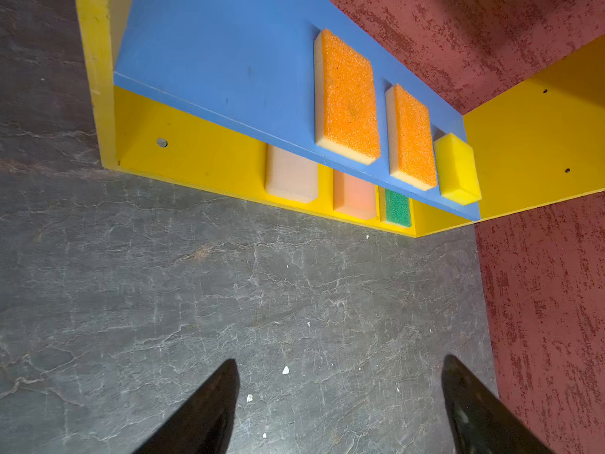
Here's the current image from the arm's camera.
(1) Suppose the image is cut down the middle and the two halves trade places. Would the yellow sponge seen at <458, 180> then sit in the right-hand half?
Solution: No
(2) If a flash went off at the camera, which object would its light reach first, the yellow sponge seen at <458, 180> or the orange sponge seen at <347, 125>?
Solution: The orange sponge
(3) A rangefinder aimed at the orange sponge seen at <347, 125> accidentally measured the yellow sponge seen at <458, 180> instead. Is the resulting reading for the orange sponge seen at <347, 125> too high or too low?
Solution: Too high
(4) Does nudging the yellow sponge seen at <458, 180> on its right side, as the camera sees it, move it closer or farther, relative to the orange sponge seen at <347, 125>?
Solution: Closer
